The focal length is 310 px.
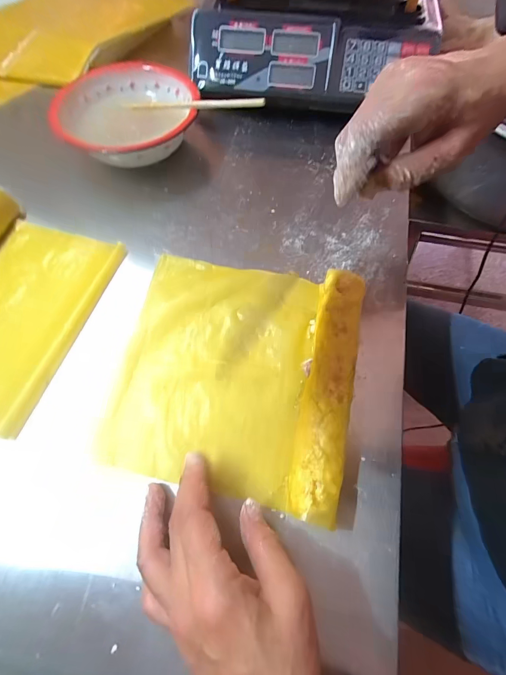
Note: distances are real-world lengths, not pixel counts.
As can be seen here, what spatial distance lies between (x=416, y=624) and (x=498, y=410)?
253 millimetres

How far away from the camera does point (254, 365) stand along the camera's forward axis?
279 millimetres

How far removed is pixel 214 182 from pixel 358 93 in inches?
8.80

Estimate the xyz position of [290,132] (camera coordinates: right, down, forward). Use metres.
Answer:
(0.051, -0.282, 0.426)

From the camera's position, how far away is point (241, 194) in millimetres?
370

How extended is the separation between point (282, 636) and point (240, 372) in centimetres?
17.1

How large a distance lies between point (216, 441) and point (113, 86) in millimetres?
462

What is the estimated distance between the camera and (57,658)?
9.98 inches

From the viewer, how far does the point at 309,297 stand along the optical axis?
305mm

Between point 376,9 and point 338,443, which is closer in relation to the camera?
point 338,443

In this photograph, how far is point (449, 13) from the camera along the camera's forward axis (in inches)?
21.38

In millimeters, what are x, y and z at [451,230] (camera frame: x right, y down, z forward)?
(369, -198, 574)

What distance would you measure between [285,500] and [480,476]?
0.683 ft

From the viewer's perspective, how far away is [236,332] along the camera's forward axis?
293 millimetres

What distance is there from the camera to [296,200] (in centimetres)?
36.8

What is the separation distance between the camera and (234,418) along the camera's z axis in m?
0.26

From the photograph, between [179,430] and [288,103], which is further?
[288,103]

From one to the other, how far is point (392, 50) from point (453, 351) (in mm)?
412

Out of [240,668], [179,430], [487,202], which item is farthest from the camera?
[487,202]

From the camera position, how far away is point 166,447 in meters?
0.25

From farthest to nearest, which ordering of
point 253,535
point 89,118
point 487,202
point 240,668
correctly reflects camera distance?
point 487,202, point 89,118, point 253,535, point 240,668

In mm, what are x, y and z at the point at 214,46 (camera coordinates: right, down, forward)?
(-51, -382, 407)

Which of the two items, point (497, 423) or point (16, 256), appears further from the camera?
point (16, 256)
